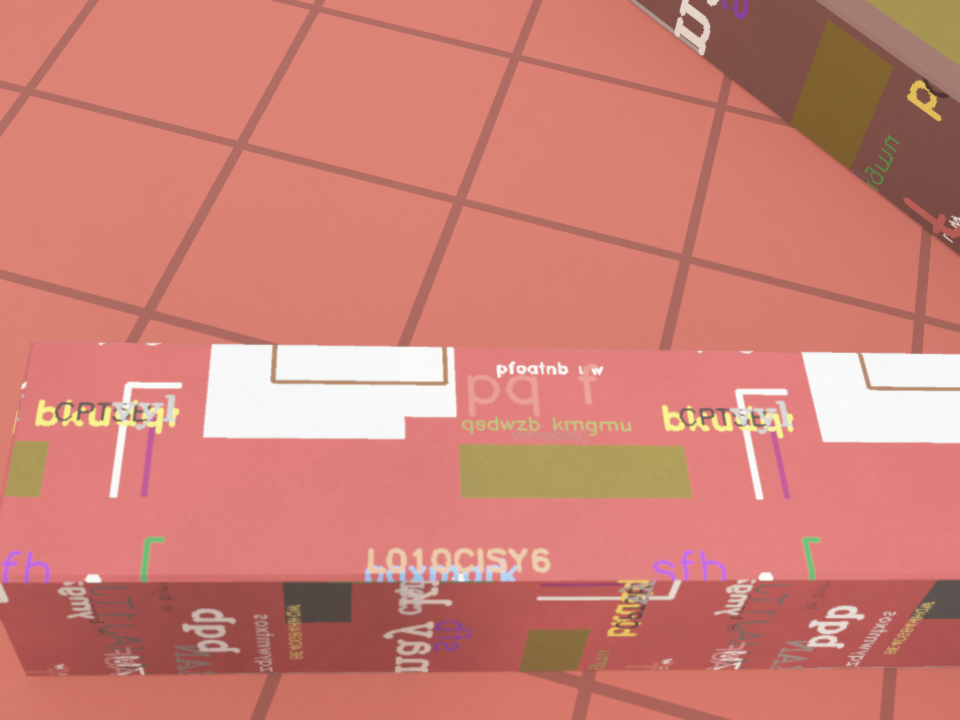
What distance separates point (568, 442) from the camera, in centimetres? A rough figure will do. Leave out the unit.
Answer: 22
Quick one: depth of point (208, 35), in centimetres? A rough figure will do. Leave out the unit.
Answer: 33
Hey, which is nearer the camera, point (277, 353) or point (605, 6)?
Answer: point (277, 353)
